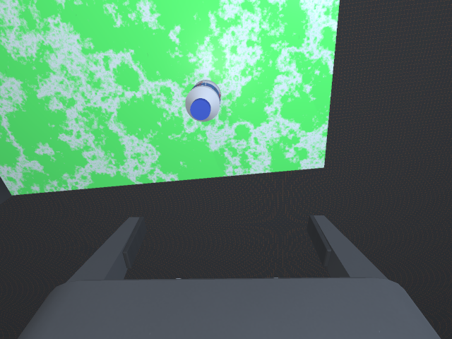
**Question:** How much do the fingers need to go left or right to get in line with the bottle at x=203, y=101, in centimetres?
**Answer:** left: 3.2

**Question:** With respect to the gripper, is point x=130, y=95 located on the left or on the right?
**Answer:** left

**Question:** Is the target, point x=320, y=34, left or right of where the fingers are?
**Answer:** right

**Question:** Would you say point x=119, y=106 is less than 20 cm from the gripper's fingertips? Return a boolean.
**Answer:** False

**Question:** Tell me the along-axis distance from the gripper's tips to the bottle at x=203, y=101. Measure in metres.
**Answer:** 0.247

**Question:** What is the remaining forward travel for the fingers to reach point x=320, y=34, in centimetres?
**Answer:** 36.3

